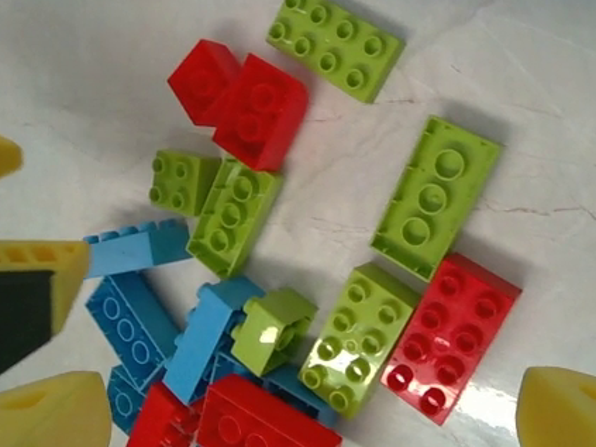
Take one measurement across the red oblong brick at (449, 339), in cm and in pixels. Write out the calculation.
Real size: about 3.1 cm
Edges: (411, 317), (482, 358)
Apparent size = sqrt((482 - 411)^2 + (358 - 317)^2) = 82 px
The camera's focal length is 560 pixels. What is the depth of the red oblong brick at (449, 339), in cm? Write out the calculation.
Depth = focal length * real size / apparent size = 560 * 3.1 / 82 = 21.2 cm
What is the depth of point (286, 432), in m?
0.24
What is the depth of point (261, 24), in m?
0.29
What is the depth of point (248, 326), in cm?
26.0
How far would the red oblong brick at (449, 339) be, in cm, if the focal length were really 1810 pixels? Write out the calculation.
Depth = focal length * real size / apparent size = 1810 * 3.1 / 82 = 68.4 cm
